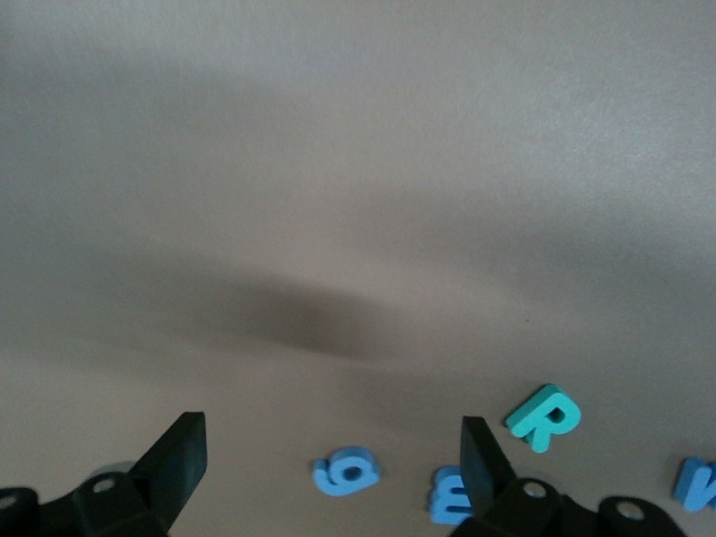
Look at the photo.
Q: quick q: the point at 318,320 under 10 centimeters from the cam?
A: no
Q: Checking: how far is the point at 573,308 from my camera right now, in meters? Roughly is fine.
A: 0.21 meters
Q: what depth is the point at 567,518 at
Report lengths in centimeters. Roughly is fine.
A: 10 centimeters
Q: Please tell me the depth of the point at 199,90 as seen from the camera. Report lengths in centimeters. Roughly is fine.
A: 18 centimeters
